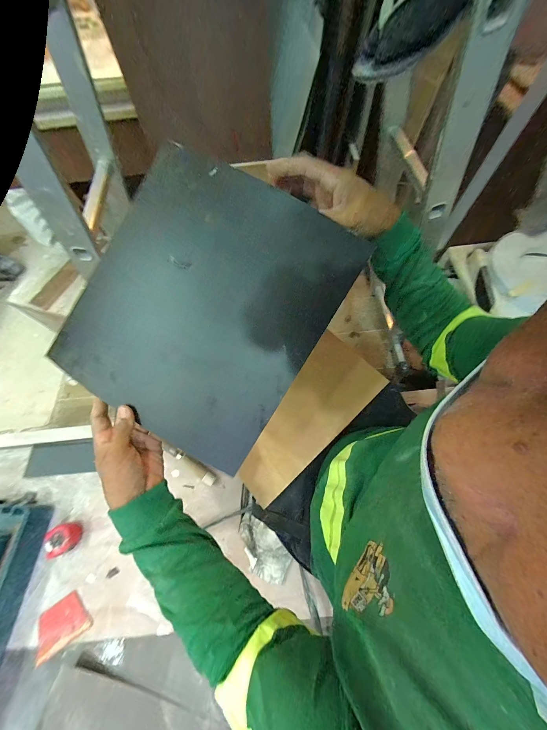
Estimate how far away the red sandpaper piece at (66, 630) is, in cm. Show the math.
Edge pixels: (35, 661), (92, 618)
True span ≈ 15.8 cm
Span in the image = √((92 - 35)² + (661 - 618)²) = 71 px
Focal length ≈ 250 px
Distance from the camera = focal length · true span / span in the image = 250 · 15.8 / 71 = 55.6 cm
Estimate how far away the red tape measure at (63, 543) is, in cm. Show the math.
Edge pixels: (43, 547), (83, 529)
True span ≈ 10.7 cm
Span in the image = √((83 - 43)² + (547 - 529)²) = 44 px
Distance from the camera = focal length · true span / span in the image = 250 · 10.7 / 44 = 60.8 cm
